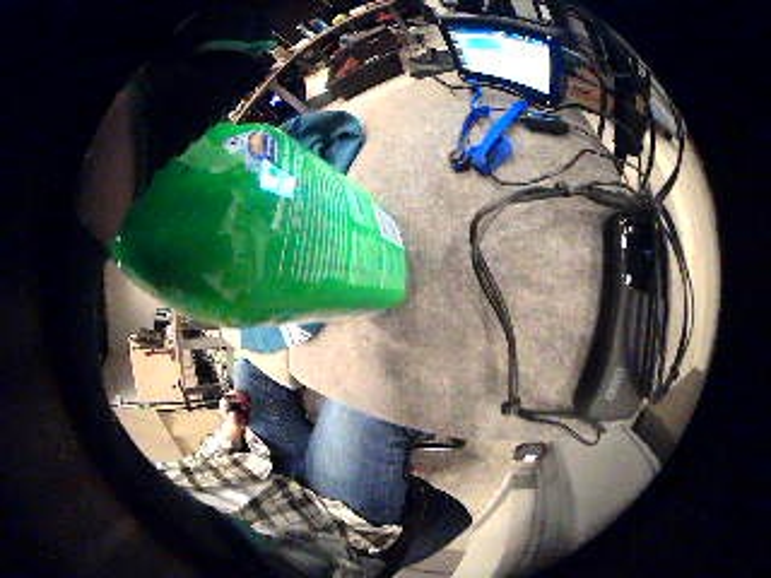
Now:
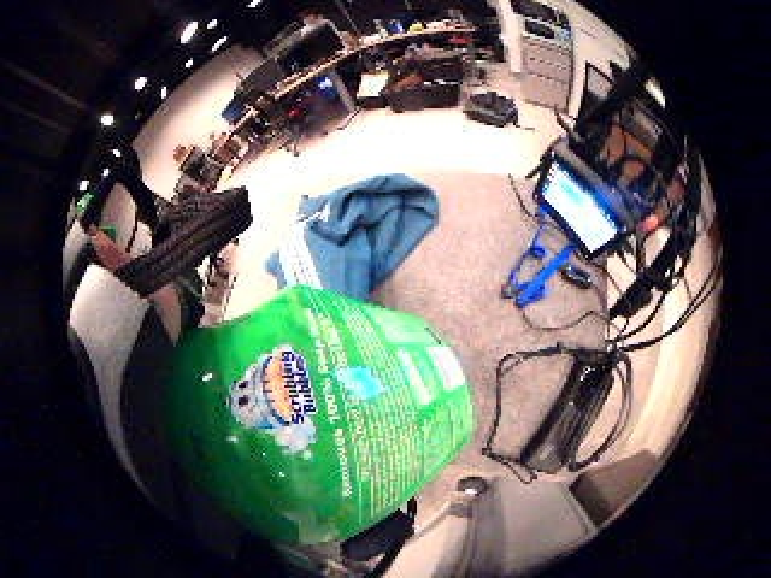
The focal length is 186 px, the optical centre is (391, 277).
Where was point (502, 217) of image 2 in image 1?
[432, 105]
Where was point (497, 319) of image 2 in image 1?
[460, 197]
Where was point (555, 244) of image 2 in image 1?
[501, 104]
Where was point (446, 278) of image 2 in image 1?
[386, 181]
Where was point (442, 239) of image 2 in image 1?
[373, 151]
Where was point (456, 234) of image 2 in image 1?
[388, 140]
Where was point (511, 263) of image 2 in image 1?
[456, 135]
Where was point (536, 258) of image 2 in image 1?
[481, 118]
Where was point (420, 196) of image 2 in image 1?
[342, 124]
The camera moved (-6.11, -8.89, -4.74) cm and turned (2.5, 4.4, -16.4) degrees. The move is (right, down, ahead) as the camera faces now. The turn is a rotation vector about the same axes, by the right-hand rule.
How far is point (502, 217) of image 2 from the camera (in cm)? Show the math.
In image 1: (432, 105)
Lens distortion: too large to triangulate
Estimated depth: about 21.8 cm
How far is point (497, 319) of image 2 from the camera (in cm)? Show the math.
In image 1: (460, 197)
Lens distortion: too large to triangulate
Estimated depth: about 19.2 cm
